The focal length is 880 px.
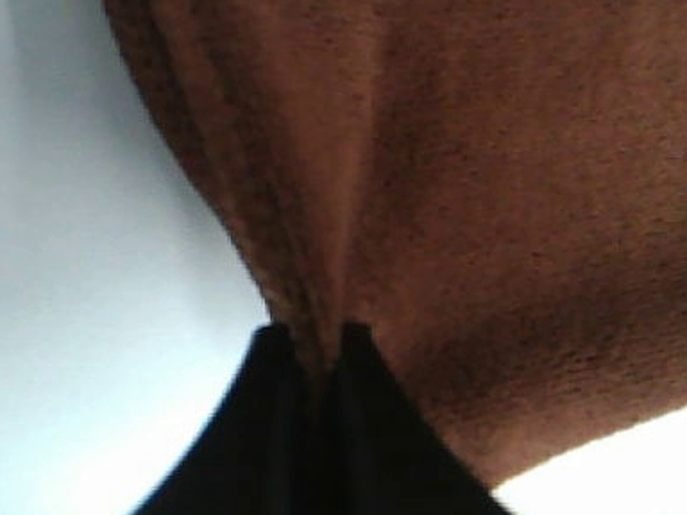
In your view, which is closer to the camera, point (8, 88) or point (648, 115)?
point (8, 88)

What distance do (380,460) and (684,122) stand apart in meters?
0.110

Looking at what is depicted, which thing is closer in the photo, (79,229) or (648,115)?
(79,229)

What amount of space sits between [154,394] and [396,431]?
0.079 metres

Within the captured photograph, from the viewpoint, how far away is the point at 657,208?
166 mm

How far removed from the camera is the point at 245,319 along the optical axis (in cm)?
16.3

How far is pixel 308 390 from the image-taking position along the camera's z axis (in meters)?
0.105

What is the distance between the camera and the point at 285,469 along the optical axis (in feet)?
0.280

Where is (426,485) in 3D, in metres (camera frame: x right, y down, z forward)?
(0.007, 0.020, 0.082)

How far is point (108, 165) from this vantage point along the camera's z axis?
138mm

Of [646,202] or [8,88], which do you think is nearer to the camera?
[8,88]

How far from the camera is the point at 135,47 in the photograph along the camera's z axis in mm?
126

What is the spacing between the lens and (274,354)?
0.353 ft

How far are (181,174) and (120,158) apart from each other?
1.1 centimetres

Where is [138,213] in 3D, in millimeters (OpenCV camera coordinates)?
(-34, -7, 144)

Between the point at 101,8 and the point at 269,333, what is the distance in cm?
5.5

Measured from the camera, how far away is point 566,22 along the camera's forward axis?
0.153 metres
